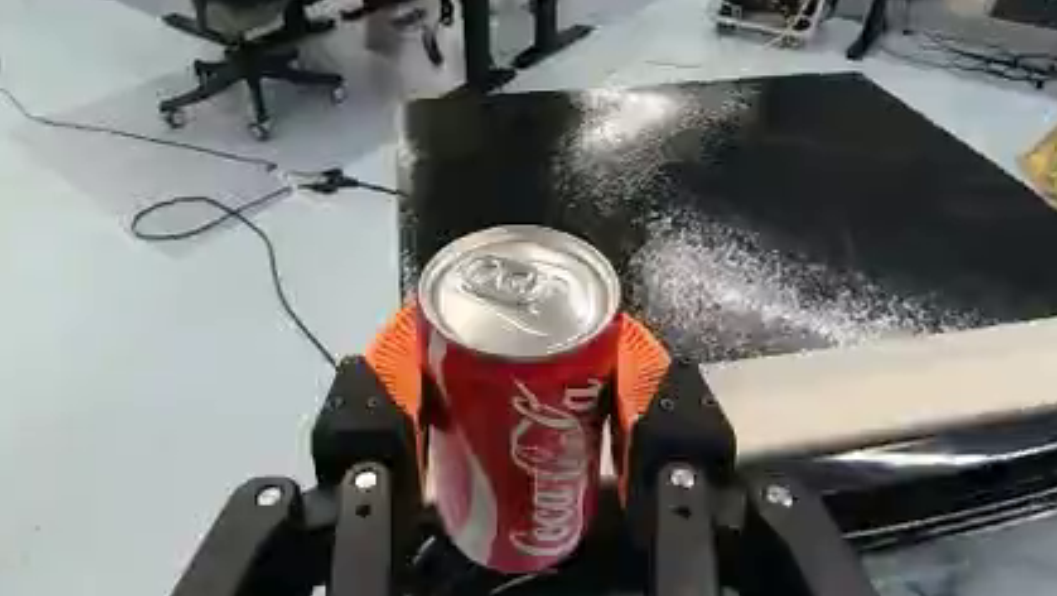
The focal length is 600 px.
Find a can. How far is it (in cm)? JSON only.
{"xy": [515, 299], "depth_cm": 16.1}
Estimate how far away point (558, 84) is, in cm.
250.2
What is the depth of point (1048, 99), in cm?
247.2
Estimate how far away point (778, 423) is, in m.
0.282
